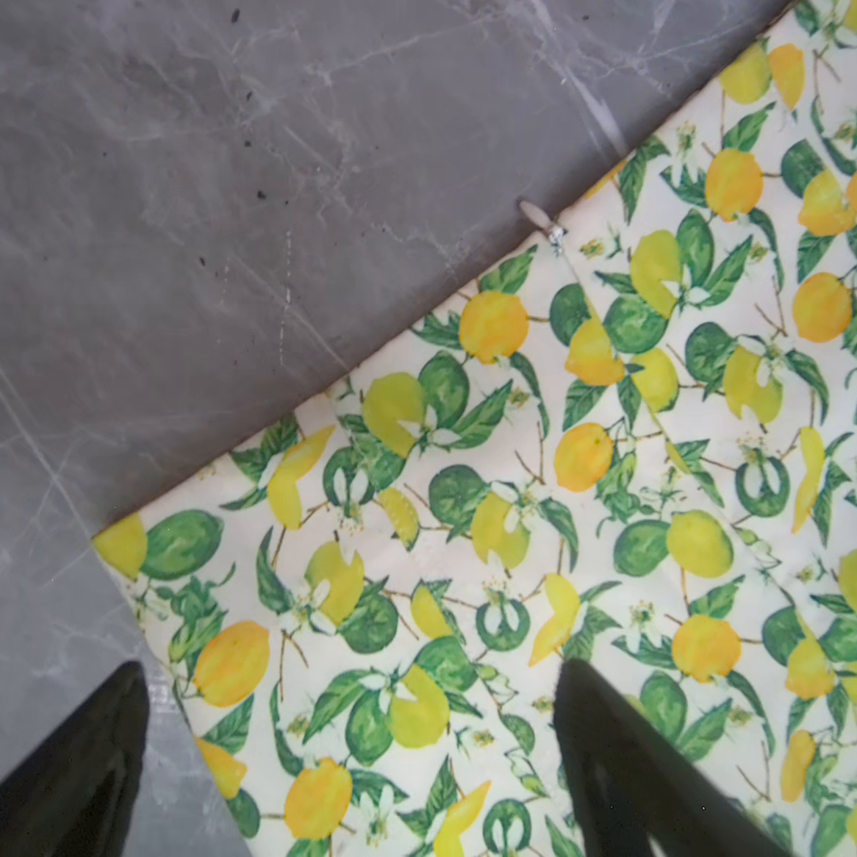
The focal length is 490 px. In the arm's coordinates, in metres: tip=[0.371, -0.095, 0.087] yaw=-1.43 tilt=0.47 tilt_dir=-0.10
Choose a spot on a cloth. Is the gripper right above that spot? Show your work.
Cloth: pixel (708, 460)
Spot straight below the gripper: (334, 567)
Gap right in the picture: about 0.136 m
Gap up in the picture: about 0.031 m
Picture right, in the arm's axes = (cos(yaw), sin(yaw)) = (cos(-1.43), sin(-1.43)) = (0.140, -0.990)
Picture up, in the arm's axes = (-sin(yaw), cos(yaw)) = (0.990, 0.140)
Move = gap right * picture right + gap up * picture up = 0.136 * (0.140, -0.990) + 0.031 * (0.990, 0.140) = (0.050, -0.130) m
Target = tip + move = (0.371, -0.095) + (0.050, -0.130) = (0.421, -0.225) m
Length of the move = sqrt(0.050^2 + (-0.130)^2) = 0.139 m
Lined up (within 0.02 m)? 0.139 >= 0.02, so no
